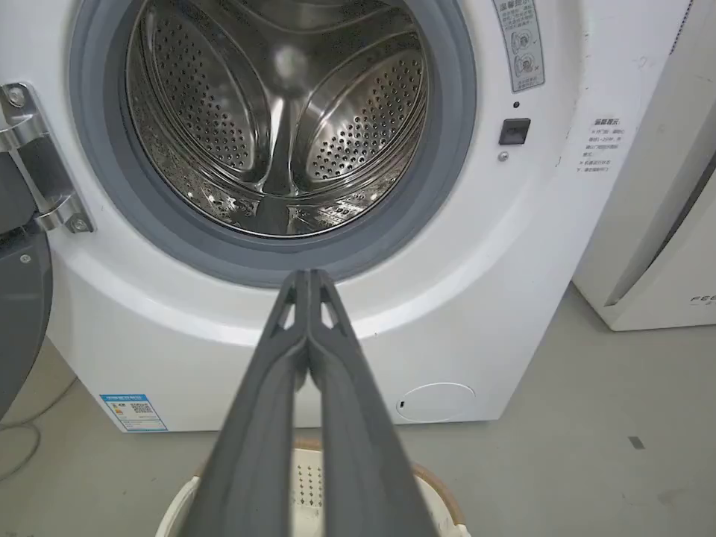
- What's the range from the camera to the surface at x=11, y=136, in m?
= 0.248
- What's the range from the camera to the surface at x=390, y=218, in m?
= 0.386
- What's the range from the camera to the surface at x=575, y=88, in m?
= 0.293
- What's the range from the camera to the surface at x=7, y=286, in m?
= 0.275
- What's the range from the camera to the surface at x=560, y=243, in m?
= 0.385
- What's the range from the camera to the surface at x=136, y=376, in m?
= 0.465
